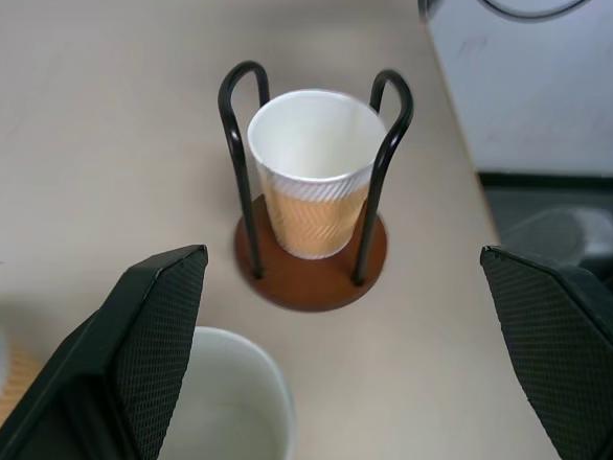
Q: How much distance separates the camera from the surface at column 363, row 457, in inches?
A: Roughly 8.5 in.
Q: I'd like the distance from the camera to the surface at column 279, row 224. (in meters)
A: It's about 0.254 m away.
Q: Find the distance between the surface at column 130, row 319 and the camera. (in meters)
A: About 0.064 m from the camera.
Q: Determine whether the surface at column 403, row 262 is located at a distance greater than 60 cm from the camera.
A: No.
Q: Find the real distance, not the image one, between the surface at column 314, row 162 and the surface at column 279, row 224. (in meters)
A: 0.050 m
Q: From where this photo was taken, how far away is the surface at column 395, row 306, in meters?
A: It's 0.265 m away.
